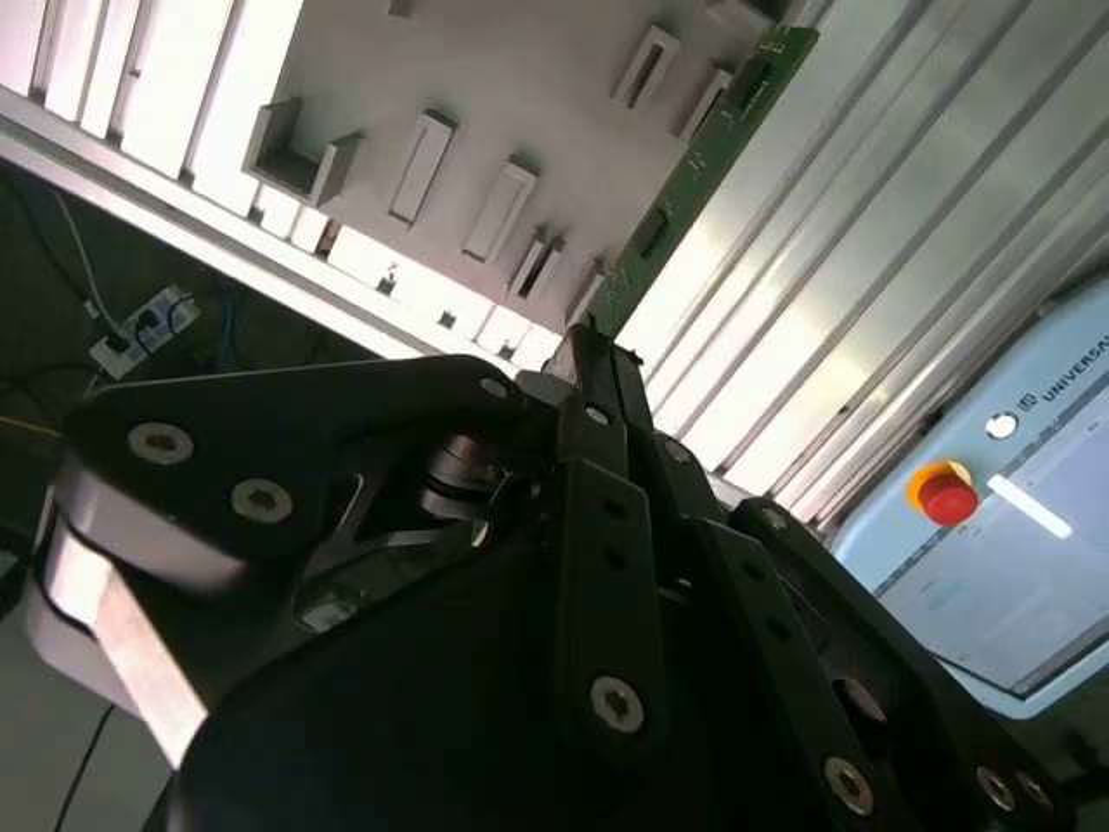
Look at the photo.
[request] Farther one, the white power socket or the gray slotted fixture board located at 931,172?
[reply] the white power socket
